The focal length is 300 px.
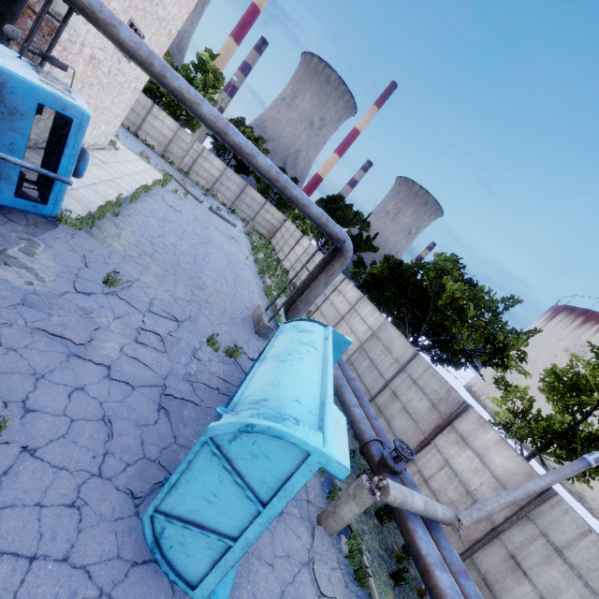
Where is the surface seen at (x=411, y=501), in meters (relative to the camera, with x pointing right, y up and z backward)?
(2.43, -4.39, -6.51)

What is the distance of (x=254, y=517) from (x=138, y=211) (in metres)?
14.0

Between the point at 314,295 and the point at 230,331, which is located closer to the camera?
the point at 230,331

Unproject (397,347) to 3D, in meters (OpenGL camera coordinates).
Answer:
(4.42, -2.18, -13.53)

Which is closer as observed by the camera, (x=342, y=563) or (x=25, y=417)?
(x=25, y=417)

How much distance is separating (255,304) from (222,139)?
25.5 ft

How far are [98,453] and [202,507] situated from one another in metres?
2.02

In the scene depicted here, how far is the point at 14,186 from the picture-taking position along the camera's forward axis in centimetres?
680

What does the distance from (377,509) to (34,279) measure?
32.8 feet

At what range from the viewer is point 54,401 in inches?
185

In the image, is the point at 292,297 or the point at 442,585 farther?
the point at 292,297

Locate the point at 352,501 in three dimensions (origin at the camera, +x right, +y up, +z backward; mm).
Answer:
(1092, -4164, -6184)

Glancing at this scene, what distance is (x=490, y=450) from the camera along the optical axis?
895 cm

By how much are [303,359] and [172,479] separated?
9.73 feet

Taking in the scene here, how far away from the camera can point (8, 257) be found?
6328mm

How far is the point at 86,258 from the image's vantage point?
8094mm

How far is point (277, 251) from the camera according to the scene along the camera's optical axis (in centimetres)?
3397

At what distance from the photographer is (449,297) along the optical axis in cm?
1499

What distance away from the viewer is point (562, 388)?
516 inches

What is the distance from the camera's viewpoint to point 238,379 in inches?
339

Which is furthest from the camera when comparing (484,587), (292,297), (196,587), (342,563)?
(292,297)

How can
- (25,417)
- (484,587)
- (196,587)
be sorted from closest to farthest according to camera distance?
(196,587)
(25,417)
(484,587)

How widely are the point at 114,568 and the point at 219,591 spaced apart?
4.59 feet
